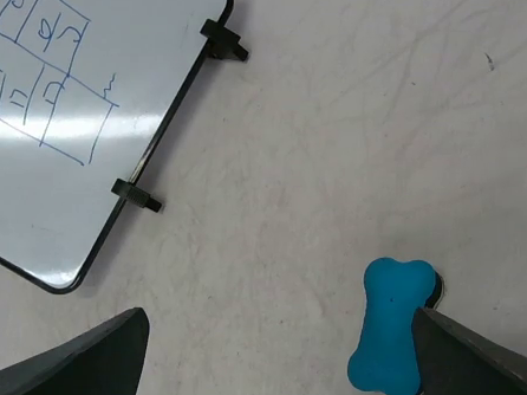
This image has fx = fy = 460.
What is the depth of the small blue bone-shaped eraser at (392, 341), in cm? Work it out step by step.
True size ≈ 6.8 cm
Endpoints: (383, 392), (407, 261)
Apparent size = √((407 − 383)² + (392 − 261)²) = 133 px
Depth = focal length × true size / apparent size = 460 × 6.8 / 133 = 23.5 cm
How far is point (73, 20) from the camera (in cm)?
37.2
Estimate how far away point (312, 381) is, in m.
0.274
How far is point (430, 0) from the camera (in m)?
0.297
